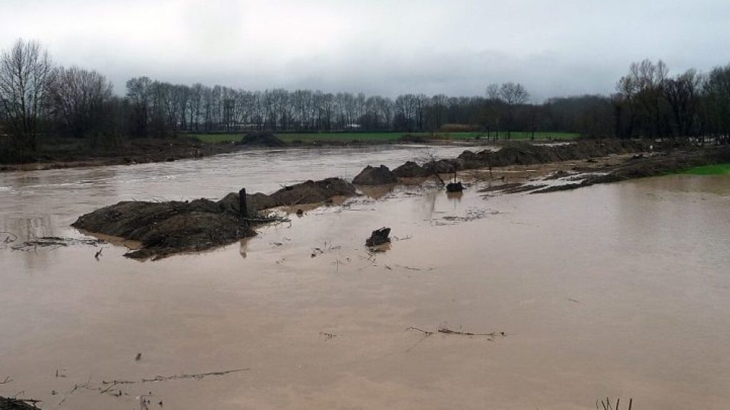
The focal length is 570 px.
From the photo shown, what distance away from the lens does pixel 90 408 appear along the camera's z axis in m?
6.16

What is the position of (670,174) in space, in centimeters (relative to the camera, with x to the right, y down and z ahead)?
(1655, -164, 3072)

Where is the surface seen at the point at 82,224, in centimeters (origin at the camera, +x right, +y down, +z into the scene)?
(-845, 59, 1694)

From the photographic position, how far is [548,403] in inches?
244

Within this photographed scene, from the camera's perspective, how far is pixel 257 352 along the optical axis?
7.62 m

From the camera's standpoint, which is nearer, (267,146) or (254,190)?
(254,190)

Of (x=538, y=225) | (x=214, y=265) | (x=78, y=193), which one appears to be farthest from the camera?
(x=78, y=193)

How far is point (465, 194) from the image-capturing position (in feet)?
81.8

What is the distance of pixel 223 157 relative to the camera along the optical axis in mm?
56500

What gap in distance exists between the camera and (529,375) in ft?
22.5

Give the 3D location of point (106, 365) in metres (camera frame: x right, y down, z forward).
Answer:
(-3.31, 2.06, 7.25)

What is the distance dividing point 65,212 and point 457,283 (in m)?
15.7

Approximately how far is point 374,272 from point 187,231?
5461 millimetres

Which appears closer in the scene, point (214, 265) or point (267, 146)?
point (214, 265)

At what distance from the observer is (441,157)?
153ft

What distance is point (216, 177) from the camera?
3425 centimetres

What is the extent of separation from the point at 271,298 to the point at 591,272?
6354 mm

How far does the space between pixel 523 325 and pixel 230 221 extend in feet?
30.5

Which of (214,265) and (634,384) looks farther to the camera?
(214,265)

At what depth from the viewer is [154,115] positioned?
77.2 metres

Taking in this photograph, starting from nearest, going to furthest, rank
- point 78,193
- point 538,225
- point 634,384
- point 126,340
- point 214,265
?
point 634,384 < point 126,340 < point 214,265 < point 538,225 < point 78,193

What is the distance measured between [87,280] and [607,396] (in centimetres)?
958

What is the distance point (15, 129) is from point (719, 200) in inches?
1881
